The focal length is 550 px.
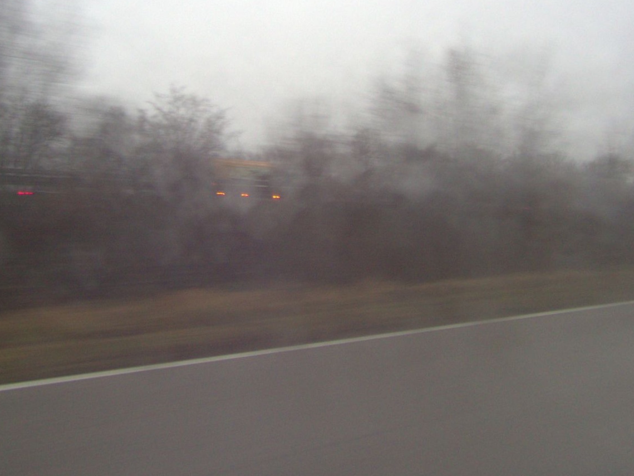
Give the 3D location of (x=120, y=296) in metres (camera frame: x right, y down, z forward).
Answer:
(-3.31, 0.95, 8.95)

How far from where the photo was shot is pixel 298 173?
15.7 m

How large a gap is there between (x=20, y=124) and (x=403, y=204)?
1005 centimetres

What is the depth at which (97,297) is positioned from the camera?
883 cm

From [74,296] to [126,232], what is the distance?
2.57 m

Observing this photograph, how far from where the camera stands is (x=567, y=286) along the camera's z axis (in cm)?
1178

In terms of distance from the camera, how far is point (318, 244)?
12866mm

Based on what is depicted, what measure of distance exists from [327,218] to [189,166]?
4000 millimetres

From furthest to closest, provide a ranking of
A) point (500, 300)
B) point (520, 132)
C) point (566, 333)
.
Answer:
point (520, 132) > point (500, 300) > point (566, 333)

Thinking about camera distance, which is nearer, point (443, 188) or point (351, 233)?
point (351, 233)

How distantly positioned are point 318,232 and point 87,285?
5416 mm

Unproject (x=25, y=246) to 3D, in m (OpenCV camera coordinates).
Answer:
(-5.39, 0.16, 9.60)

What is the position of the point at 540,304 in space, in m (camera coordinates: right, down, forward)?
(3.48, 0.99, 9.23)

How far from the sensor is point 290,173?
50.3ft

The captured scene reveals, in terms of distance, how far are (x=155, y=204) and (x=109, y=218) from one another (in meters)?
0.99

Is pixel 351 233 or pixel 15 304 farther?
pixel 351 233

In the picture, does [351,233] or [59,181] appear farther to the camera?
[351,233]

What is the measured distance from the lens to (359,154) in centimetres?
1475

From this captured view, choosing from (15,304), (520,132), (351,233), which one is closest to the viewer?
(15,304)

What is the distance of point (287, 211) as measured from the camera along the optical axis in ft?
43.4

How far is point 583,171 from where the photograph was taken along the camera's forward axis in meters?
22.8

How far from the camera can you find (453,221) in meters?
15.7

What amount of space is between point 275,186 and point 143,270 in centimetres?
545
